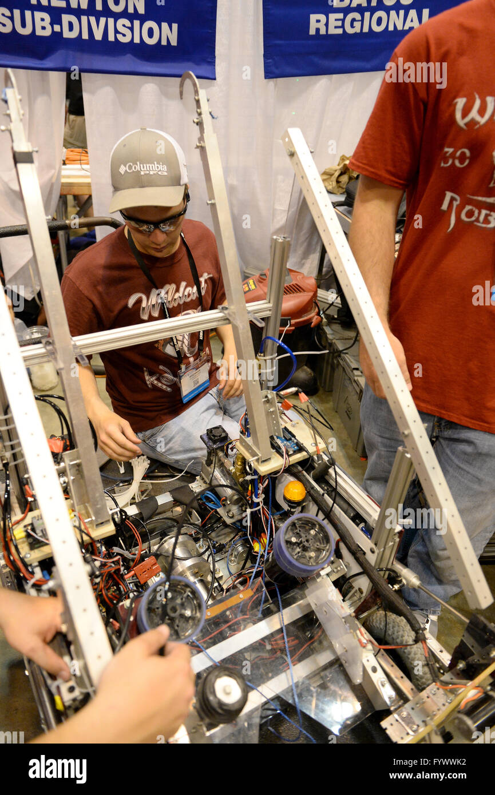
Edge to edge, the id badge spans 8.2 centimeters.
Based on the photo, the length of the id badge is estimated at 13.1 centimeters.
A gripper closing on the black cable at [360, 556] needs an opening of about 1.7 centimeters.
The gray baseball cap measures 17.5 centimeters across.
